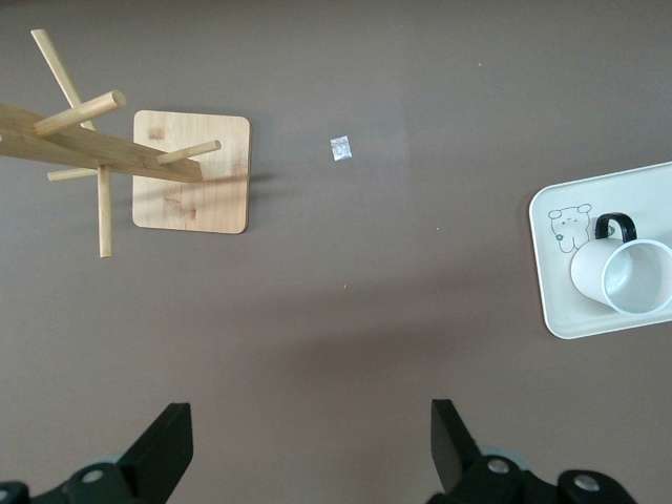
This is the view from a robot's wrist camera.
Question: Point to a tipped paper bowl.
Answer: Not found

Question: Find the small scrap. Give the pixel, then the depth in centimeters.
Answer: (340, 148), 56 centimeters

